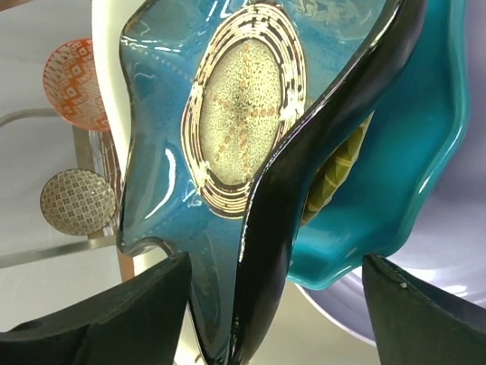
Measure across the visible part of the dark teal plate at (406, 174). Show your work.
True size ≈ 12.2 cm
Opposite edges: (325, 287), (463, 32)
Size in the image = √((463 − 325)² + (287 − 32)²) = 290 px
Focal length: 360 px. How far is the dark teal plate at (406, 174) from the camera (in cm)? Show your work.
Depth = focal length × true size / size in the image = 360 × 12.2 / 290 = 15.1 cm
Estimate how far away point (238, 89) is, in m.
0.177
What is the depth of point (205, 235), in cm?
18.0
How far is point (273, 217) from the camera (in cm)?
12.2
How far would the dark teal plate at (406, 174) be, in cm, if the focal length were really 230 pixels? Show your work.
Depth = focal length × true size / size in the image = 230 × 12.2 / 290 = 9.7 cm
